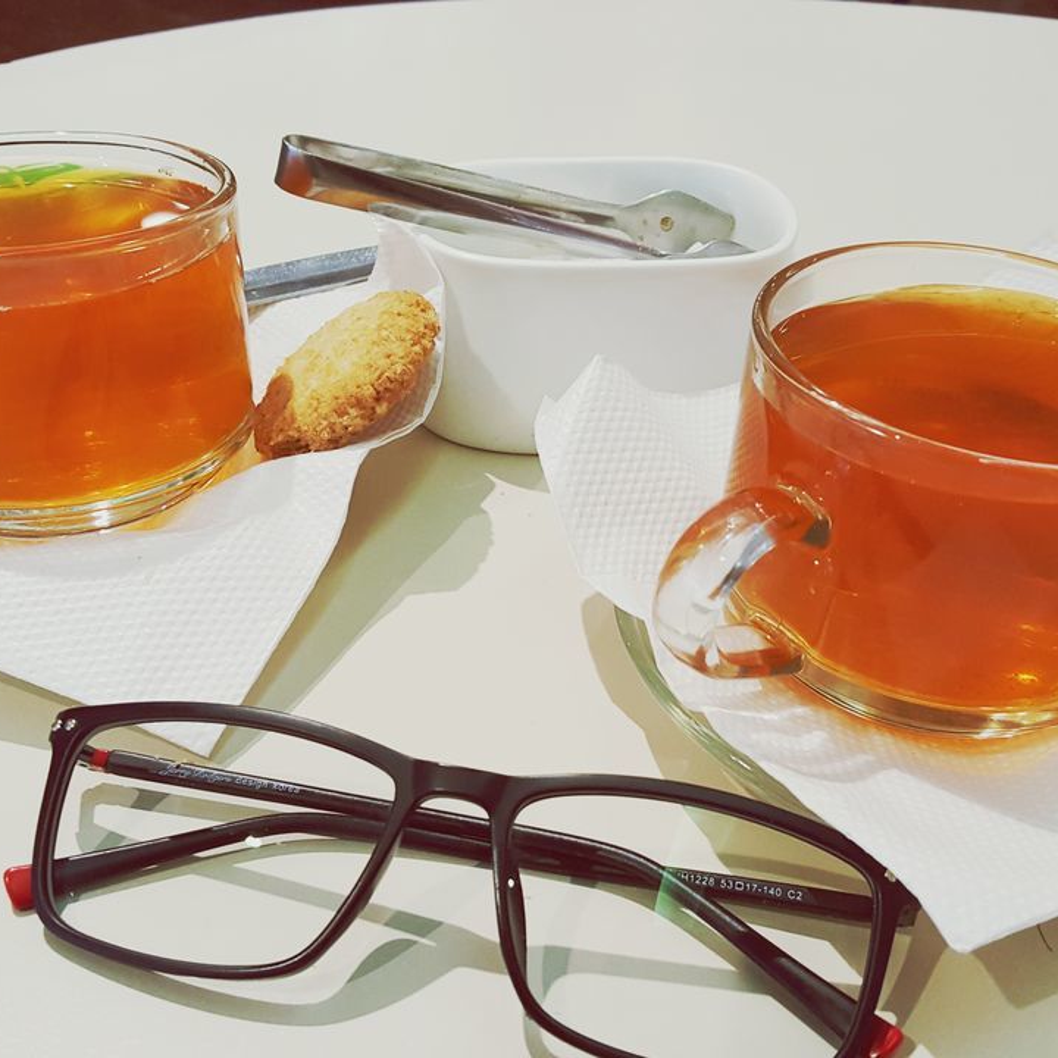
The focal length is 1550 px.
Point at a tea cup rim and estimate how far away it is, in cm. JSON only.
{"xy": [986, 457], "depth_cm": 23.5}
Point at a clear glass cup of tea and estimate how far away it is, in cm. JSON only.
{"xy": [954, 487], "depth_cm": 24.0}
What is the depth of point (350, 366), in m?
0.32
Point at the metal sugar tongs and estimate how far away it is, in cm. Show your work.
Position in the image: (476, 213)
Endpoints: (272, 180), (732, 225)
Size in pixels = sqrt((732 - 272)**2 + (225 - 180)**2) = 462 px
Physical size ~ 10.3 cm
Distance from the camera = focal length * physical size / size in pixels = 1550 * 10.3 / 462 = 34.6 cm
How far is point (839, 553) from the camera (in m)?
0.25
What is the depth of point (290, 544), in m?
0.30
